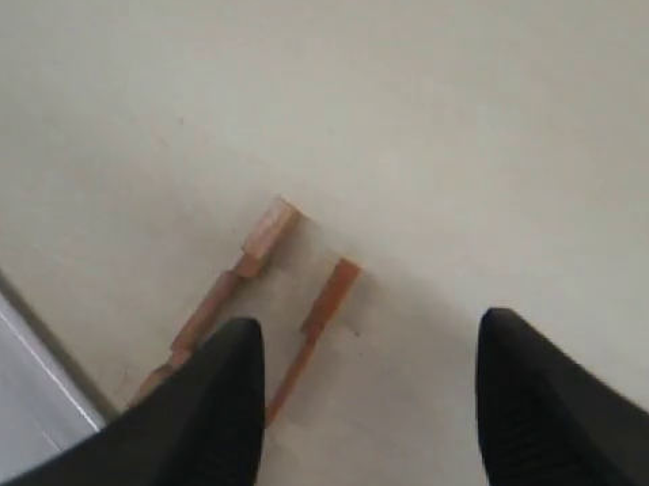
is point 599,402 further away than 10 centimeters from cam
no
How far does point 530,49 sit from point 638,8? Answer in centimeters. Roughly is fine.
4 centimeters
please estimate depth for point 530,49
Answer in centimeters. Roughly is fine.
21 centimeters
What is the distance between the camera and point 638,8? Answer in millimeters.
210 millimeters
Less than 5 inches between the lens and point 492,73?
no
